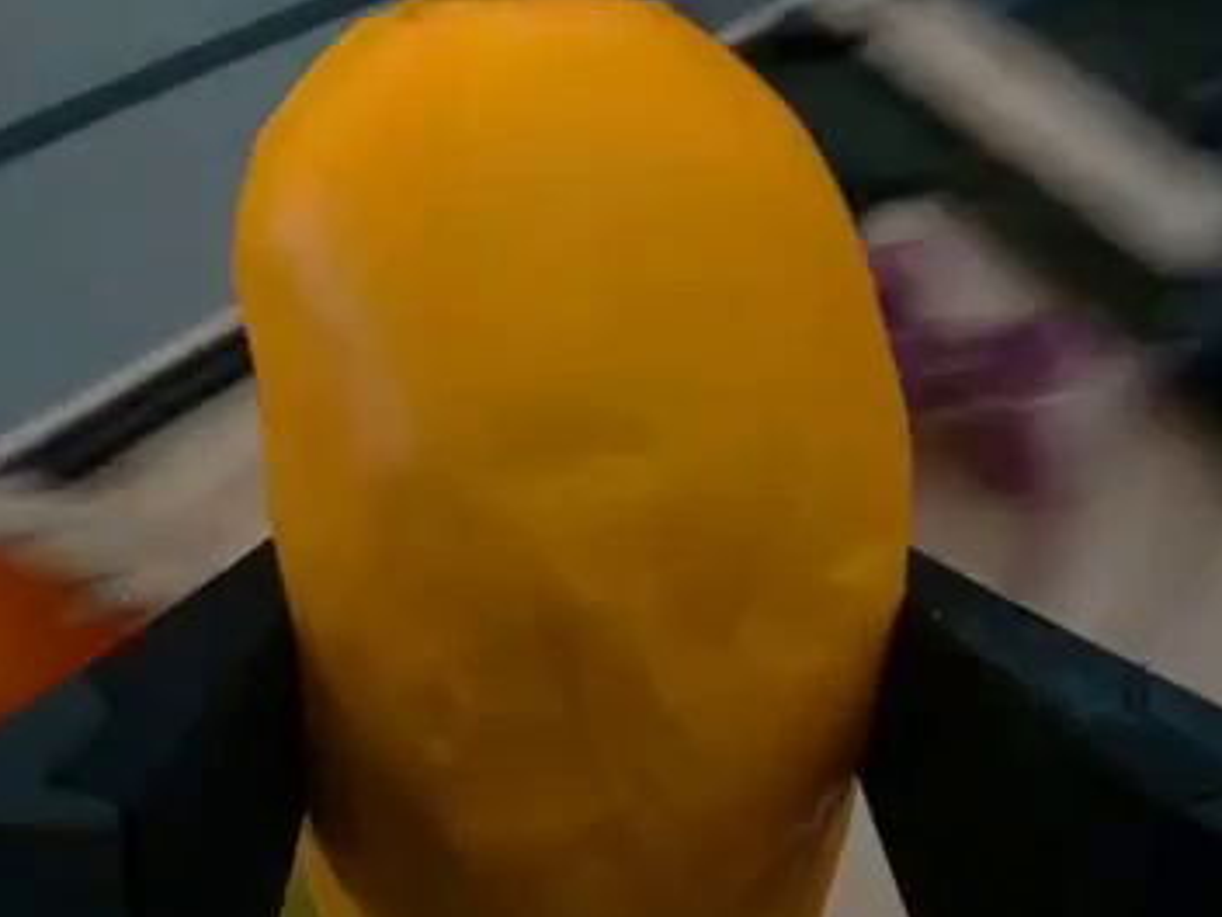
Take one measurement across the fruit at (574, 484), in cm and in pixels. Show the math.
True span ≈ 4.8 cm
Edge pixels: (276, 521), (907, 445)
Apparent span = √((907 − 276)² + (521 − 445)²) = 636 px
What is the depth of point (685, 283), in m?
0.075
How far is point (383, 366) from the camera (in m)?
0.073
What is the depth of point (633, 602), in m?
0.075
